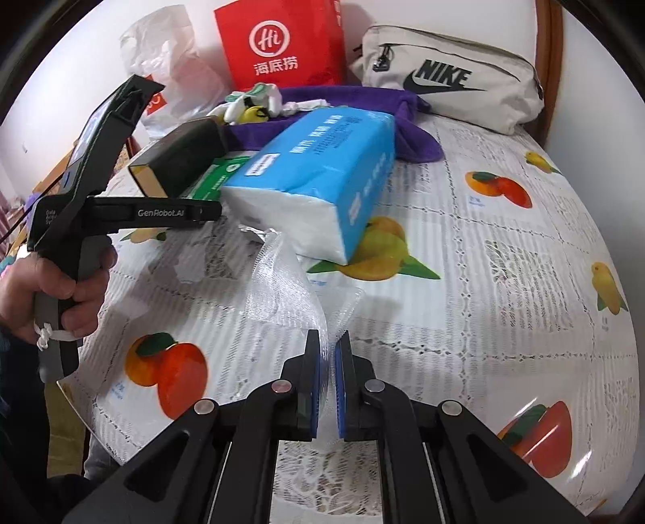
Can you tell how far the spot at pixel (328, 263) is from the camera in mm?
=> Roughly 171 mm
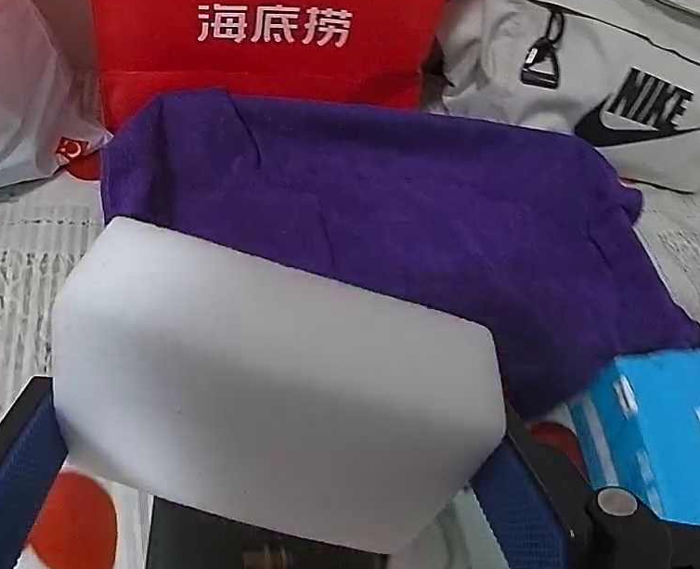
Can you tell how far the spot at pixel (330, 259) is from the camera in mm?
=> Roughly 331 mm
